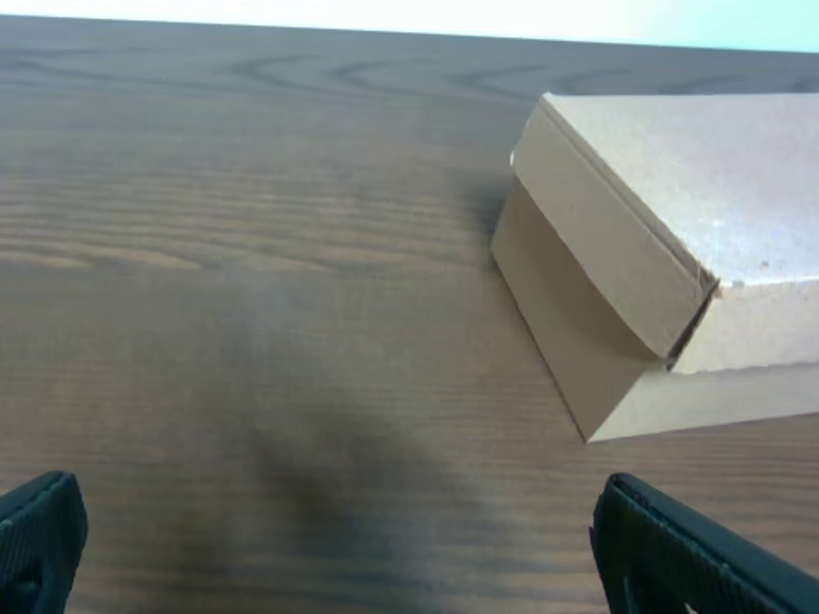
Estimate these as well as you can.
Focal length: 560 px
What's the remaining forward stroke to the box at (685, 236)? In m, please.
Still 0.113 metres.
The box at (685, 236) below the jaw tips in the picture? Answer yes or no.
No.
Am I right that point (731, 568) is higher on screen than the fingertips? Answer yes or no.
No.
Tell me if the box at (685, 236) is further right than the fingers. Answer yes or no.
yes
